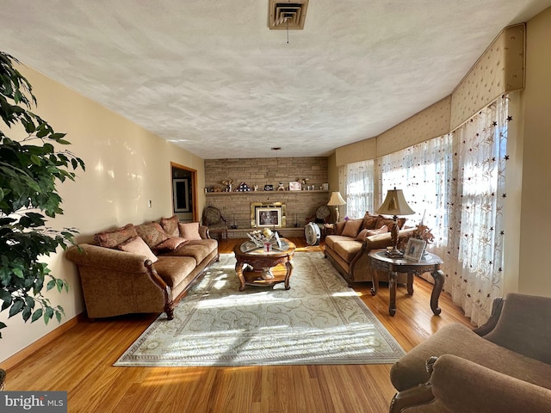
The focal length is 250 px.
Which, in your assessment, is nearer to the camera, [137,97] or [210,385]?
[210,385]

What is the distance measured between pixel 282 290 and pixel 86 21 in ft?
10.5

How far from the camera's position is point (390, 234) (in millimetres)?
3225

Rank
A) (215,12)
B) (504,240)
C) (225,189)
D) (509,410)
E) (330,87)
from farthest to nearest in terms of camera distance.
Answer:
(225,189)
(330,87)
(504,240)
(215,12)
(509,410)

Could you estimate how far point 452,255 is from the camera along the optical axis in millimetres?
2992

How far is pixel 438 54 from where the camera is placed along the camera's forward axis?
2.07 meters

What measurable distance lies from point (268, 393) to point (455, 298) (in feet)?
7.94

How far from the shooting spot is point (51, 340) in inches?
89.7

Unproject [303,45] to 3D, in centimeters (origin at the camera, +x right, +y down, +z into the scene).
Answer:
(22, -124, 188)

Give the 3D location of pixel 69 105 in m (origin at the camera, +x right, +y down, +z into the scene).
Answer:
(-2.12, -1.04, 2.52)

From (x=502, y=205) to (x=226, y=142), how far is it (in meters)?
4.45

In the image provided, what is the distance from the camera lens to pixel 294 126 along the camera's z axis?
4.03m

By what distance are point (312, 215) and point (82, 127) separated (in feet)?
19.3

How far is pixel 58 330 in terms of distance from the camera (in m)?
2.38

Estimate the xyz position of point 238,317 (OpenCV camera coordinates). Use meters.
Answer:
(-0.40, 1.19, 2.64)

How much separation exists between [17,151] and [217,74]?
1.75m

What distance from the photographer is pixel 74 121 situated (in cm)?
258

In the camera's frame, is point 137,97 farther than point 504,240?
Yes

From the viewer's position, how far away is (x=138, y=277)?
254cm

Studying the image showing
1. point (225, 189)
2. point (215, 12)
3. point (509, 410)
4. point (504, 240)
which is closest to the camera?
point (509, 410)

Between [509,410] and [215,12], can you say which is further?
[215,12]

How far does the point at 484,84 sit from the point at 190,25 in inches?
95.9

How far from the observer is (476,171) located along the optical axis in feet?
8.07
